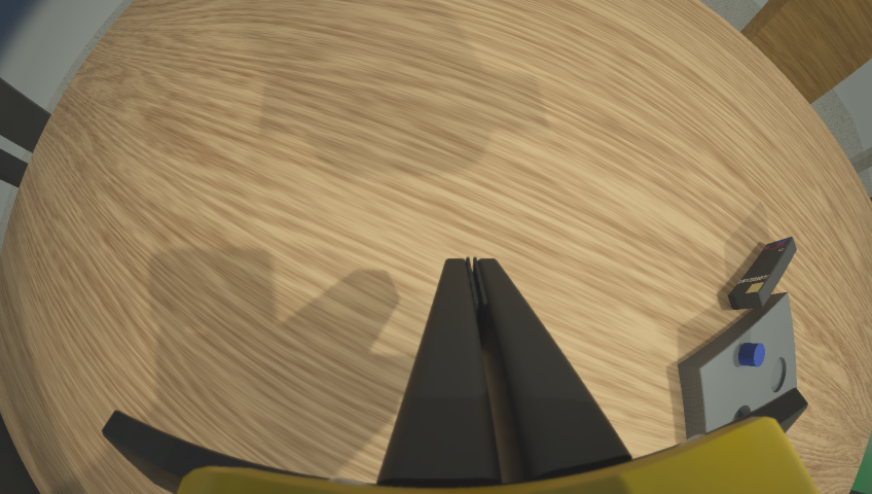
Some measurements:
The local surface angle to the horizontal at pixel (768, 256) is 90 deg.
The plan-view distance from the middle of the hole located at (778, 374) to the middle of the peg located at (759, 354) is 52 millimetres.
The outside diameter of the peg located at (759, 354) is 13 millimetres.
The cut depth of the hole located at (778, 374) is 3 millimetres.
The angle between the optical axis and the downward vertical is 12 deg.
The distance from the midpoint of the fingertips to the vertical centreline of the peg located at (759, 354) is 165 millimetres.
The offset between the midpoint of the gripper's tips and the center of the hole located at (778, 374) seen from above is 217 millimetres.
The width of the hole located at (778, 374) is 23 millimetres.
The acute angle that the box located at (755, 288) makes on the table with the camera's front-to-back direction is 60 deg.
